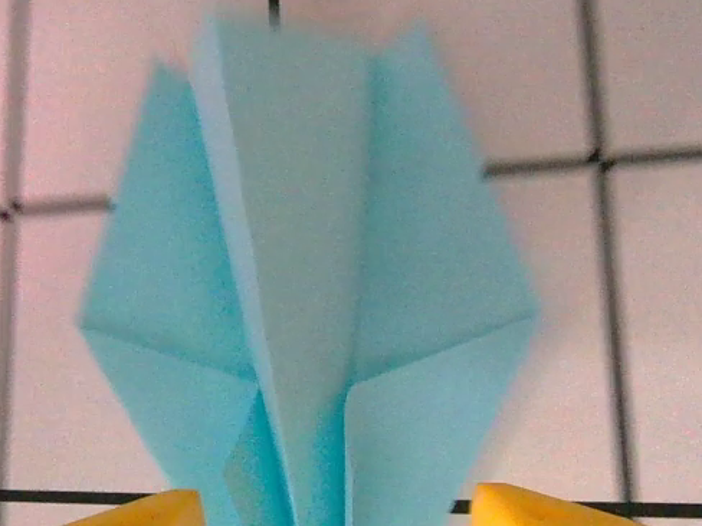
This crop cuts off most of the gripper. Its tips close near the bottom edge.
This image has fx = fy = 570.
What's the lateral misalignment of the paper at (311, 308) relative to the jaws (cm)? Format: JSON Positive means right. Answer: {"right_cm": -0.5}
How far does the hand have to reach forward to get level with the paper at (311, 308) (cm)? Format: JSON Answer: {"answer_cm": 8.4}
